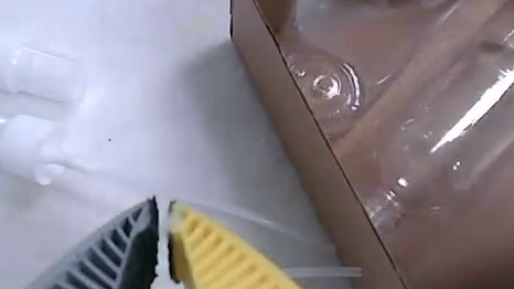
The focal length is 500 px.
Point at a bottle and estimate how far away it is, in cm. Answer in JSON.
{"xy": [454, 132], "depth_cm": 22.0}
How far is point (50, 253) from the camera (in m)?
0.215
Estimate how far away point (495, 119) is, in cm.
22.1
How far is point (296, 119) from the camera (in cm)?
19.3
